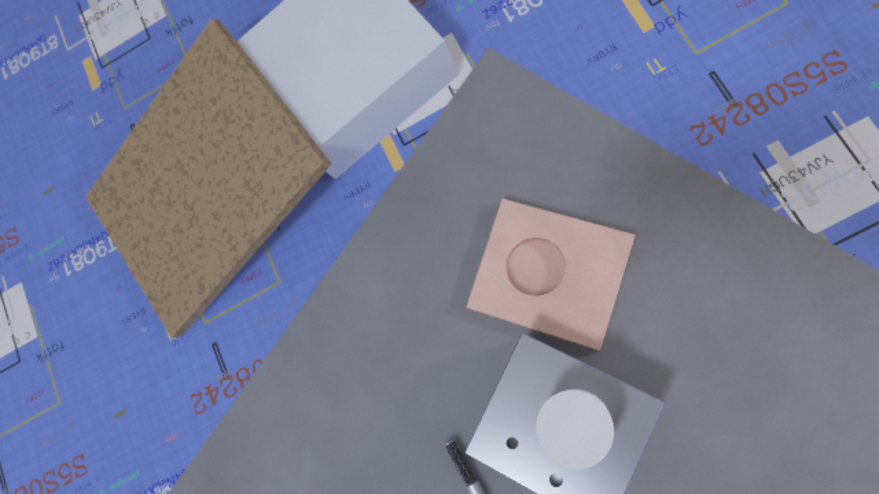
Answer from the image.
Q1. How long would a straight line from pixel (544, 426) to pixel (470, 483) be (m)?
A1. 0.087 metres.

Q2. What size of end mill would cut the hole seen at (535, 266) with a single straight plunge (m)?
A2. 0.033 metres.

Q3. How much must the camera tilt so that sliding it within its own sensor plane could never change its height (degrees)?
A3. 17°.

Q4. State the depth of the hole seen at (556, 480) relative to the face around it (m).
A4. 0.007 metres.

